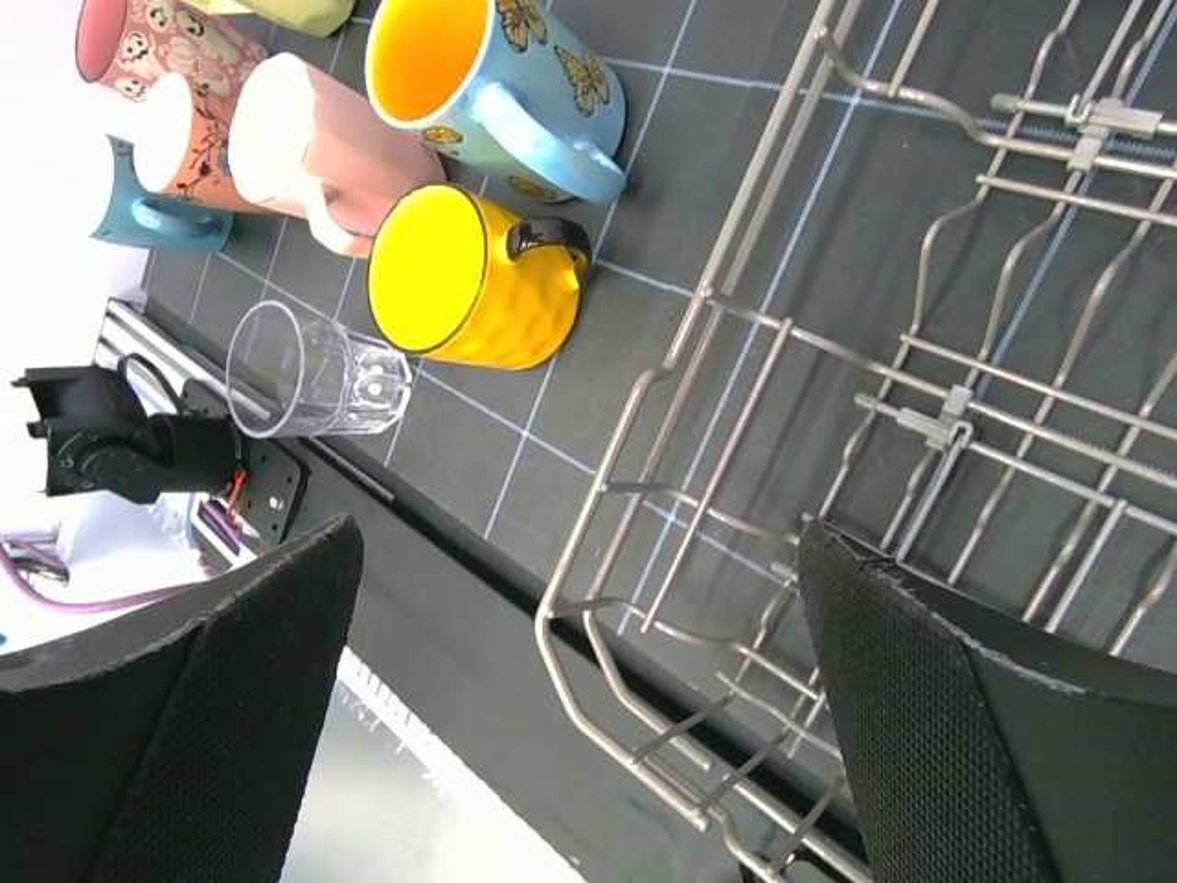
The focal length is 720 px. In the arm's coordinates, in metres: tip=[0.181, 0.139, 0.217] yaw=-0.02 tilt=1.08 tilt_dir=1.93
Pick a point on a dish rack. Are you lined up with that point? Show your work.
Dish rack: pixel (953, 422)
Spot straight below the gripper: (850, 516)
Offset right in the image ~ 0.044 m
Offset up in the image ~ 0.039 m
Image right, in the arm's axes = (cos(yaw), sin(yaw)) = (cos(-0.02), sin(-0.02)) = (1.000, -0.020)
Image up, in the arm's axes = (-sin(yaw), cos(yaw)) = (0.020, 1.000)
Move = offset right * image right + offset up * image up = 0.044 * (1.000, -0.020) + 0.039 * (0.020, 1.000) = (0.045, 0.038) m
Goal = tip + move = (0.181, 0.139) + (0.045, 0.038) = (0.226, 0.177) m
Length of the move = sqrt(0.045**2 + 0.038**2) = 0.059 m
Lined up (within 0.02 m)? 0.059 >= 0.02, so no
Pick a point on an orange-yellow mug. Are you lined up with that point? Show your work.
Orange-yellow mug: pixel (471, 284)
Spot straight below the gripper: (850, 516)
Offset right in the image ~ -0.150 m
Offset up in the image ~ 0.109 m
Image right, in the arm's axes = (cos(yaw), sin(yaw)) = (cos(-0.02), sin(-0.02)) = (1.000, -0.020)
Image up, in the arm's axes = (-sin(yaw), cos(yaw)) = (0.020, 1.000)
Move = offset right * image right + offset up * image up = -0.150 * (1.000, -0.020) + 0.109 * (0.020, 1.000) = (-0.148, 0.112) m
Goal = tip + move = (0.181, 0.139) + (-0.148, 0.112) = (0.033, 0.251) m
Length of the move = sqrt((-0.148)**2 + 0.112**2) = 0.186 m
Lined up (within 0.02 m)? 0.186 >= 0.02, so no
